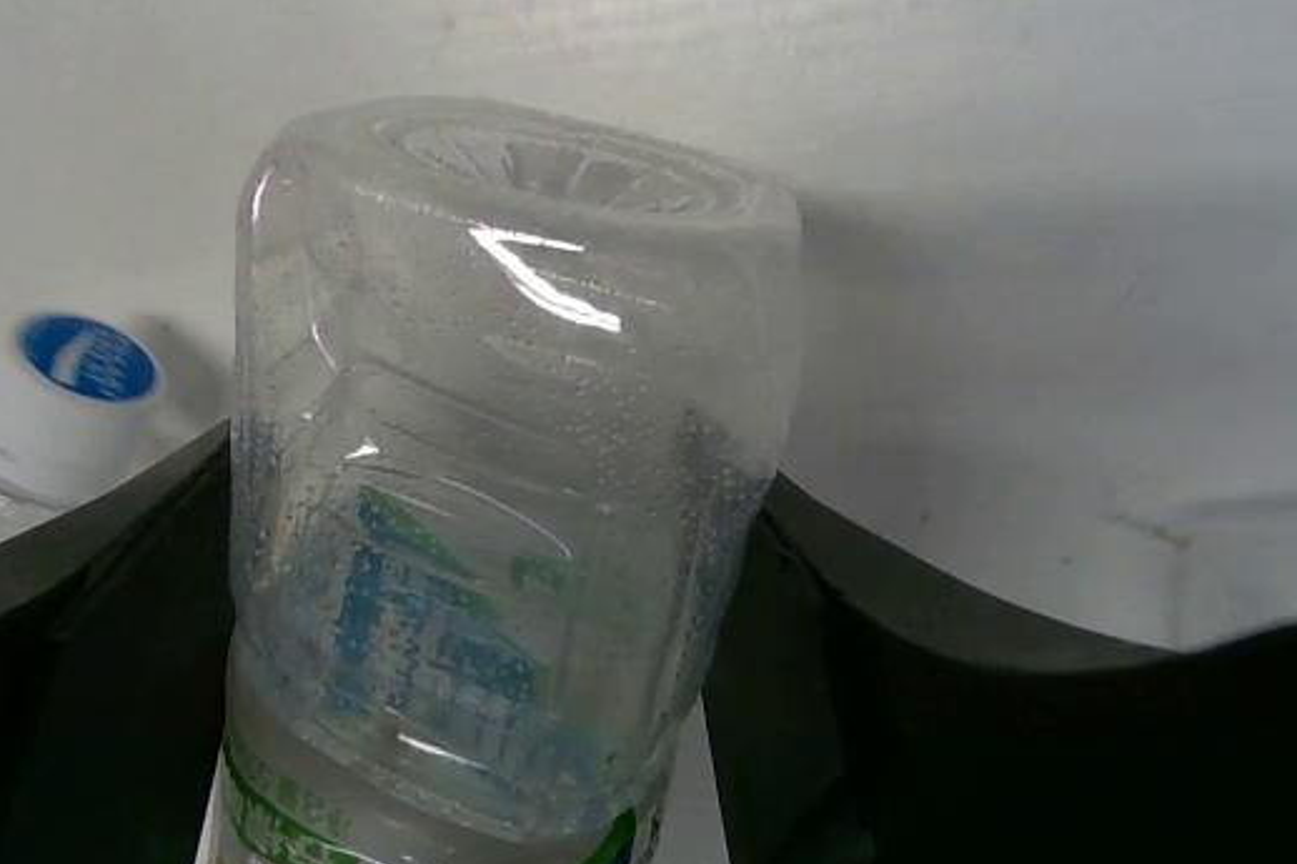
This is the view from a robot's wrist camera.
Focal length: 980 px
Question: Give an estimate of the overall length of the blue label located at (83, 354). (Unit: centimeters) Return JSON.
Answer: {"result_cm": 2.5}

